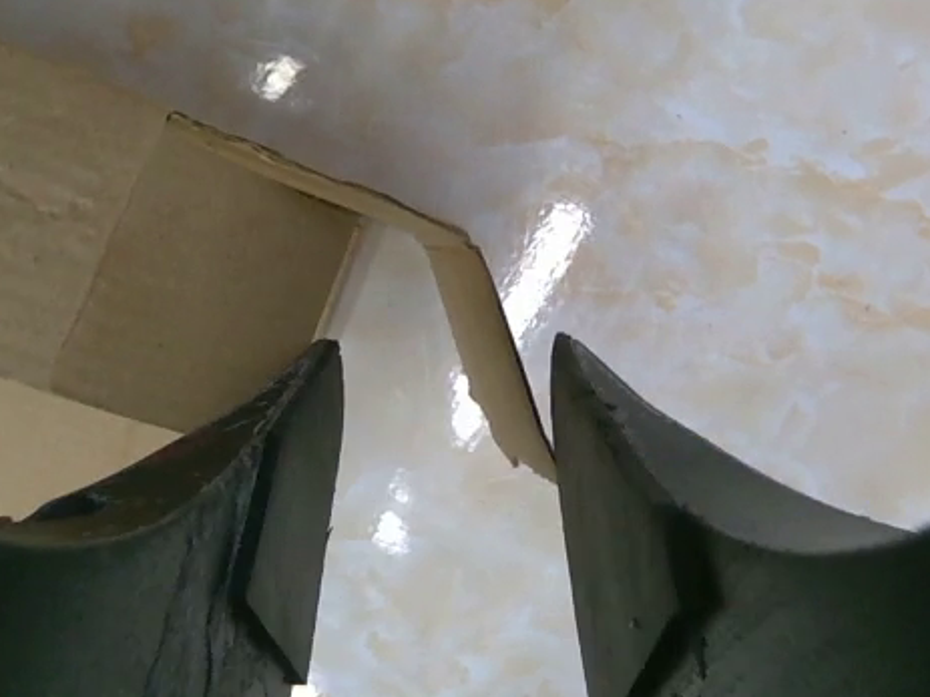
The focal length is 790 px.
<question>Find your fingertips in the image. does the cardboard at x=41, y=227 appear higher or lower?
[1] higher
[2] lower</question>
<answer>1</answer>
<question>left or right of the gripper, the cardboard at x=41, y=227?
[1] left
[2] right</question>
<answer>1</answer>
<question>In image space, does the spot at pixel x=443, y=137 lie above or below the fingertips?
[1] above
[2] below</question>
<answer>1</answer>
